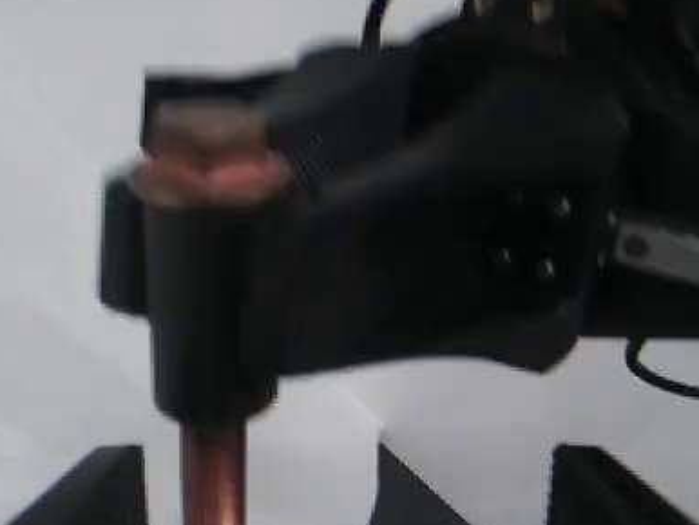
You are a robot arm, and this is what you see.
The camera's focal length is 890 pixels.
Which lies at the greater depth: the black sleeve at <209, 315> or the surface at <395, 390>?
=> The surface at <395, 390>
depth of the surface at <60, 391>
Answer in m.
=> ~0.439 meters
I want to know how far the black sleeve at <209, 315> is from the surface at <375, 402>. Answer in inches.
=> ~22.7 inches
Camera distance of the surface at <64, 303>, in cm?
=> ~49.4 centimeters
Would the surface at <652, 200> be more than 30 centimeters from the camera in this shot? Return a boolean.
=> False
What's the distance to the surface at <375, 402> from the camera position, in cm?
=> ~68.2 centimeters
